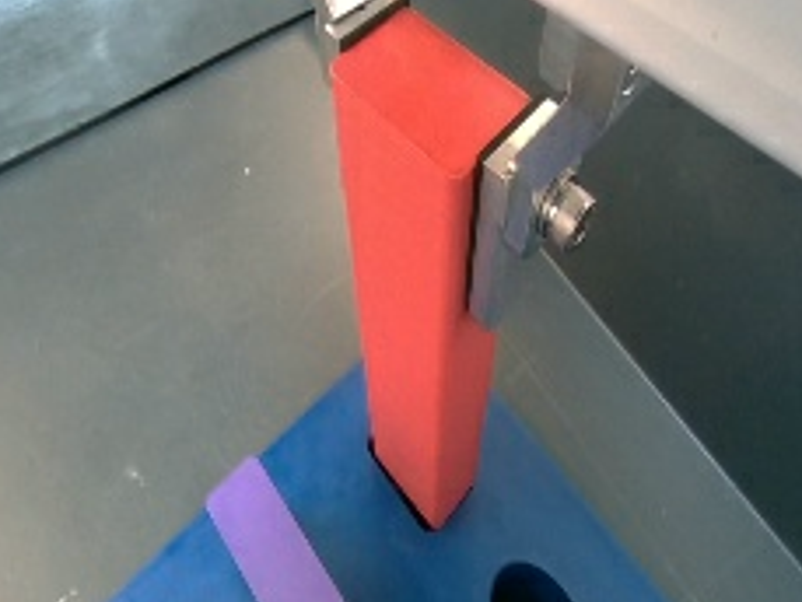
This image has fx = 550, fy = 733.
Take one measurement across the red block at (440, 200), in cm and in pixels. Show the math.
Real size ≈ 14.3 cm
Edges: (423, 20), (469, 483)
Size in the image = √((469 − 423)² + (483 − 20)²) = 465 px
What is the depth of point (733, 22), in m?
0.061
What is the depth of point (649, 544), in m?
0.280
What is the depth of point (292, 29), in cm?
45.3
